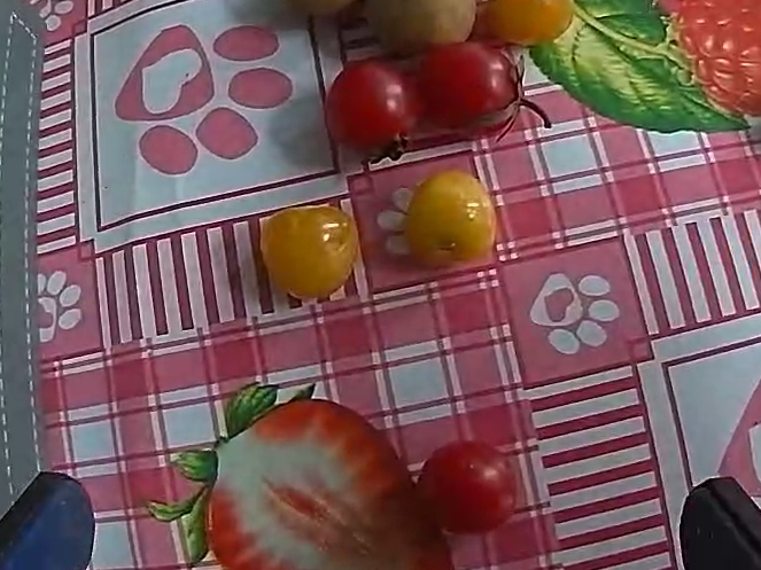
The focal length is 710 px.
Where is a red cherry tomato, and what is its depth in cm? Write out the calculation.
Location: (467, 483)
Edge pixels: (428, 508), (509, 465)
Apparent span = sqrt((509 - 428)**2 + (508 - 465)**2) = 92 px
Real span ~ 1.9 cm
Depth = focal length * real span / apparent span = 710 * 1.9 / 92 = 14.7 cm
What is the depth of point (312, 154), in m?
0.170
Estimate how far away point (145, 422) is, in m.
0.158
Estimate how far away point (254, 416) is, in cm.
15.7
